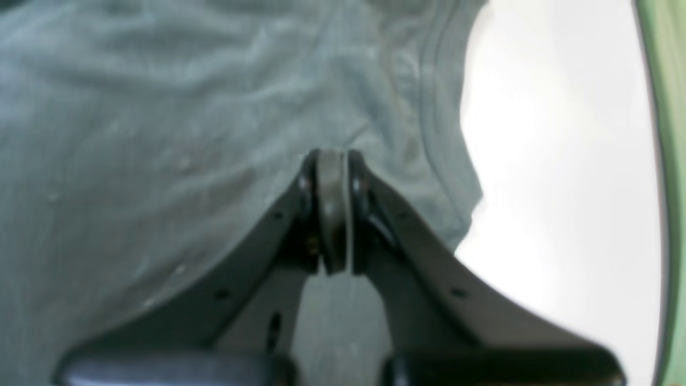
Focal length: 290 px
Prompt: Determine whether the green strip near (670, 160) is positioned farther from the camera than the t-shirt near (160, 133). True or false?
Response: True

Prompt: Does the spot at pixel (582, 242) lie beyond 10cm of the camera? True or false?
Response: True

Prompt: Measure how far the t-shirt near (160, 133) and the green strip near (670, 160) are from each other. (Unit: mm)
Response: It comes to 347mm.

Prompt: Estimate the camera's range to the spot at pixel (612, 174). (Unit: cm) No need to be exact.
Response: I'd say 21cm.

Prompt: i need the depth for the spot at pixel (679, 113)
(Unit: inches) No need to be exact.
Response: 9in.

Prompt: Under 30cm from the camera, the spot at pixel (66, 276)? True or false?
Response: True

